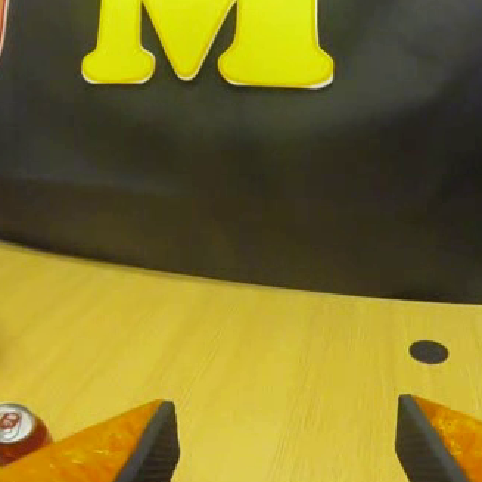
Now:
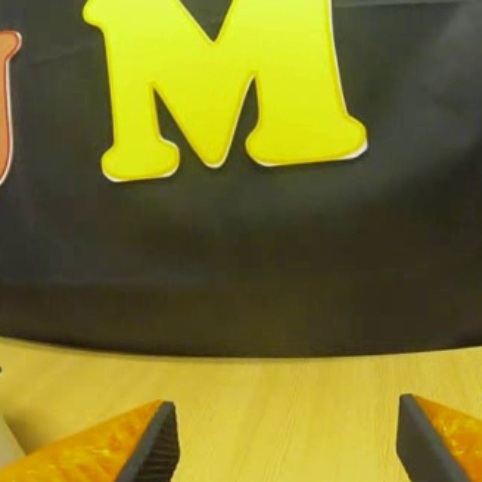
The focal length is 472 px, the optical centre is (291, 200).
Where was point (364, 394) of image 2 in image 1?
[296, 327]
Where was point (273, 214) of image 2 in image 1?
[234, 133]
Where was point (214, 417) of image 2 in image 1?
[147, 328]
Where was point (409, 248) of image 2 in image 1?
[357, 187]
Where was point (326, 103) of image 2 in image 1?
[300, 35]
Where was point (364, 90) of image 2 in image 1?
[339, 28]
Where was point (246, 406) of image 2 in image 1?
[180, 321]
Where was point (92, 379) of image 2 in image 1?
[39, 279]
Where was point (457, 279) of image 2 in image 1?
[400, 226]
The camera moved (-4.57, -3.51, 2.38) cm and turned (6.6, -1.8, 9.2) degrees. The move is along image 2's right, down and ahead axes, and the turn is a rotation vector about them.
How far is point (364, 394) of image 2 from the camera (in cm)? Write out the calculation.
Match in image 1: (296, 327)
Lens distortion: too large to triangulate
Estimated depth ≈ 60.1 cm
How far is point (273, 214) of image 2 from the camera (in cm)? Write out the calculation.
Match in image 1: (234, 133)
Lens distortion: too large to triangulate
Estimated depth ≈ 60.9 cm
